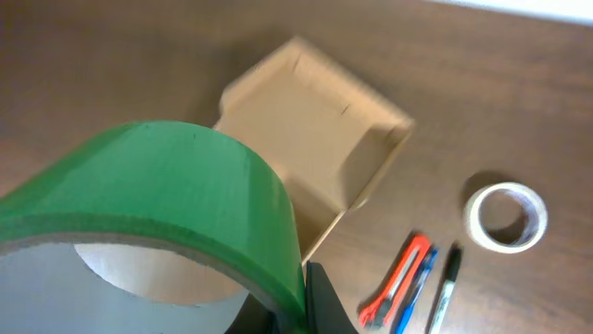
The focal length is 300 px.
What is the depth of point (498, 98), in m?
0.444
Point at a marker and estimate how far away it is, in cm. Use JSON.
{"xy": [454, 261], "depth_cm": 41.6}
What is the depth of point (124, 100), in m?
0.512
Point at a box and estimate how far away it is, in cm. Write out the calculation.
Position in the image: (316, 122)
Edges: (241, 76), (365, 198)
Size in the image = sqrt((365 - 241)^2 + (198 - 76)^2) = 174 px
True size ≈ 26.2 cm
Depth = focal length * true size / size in the image = 300 * 26.2 / 174 = 45.2 cm
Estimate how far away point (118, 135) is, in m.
0.083
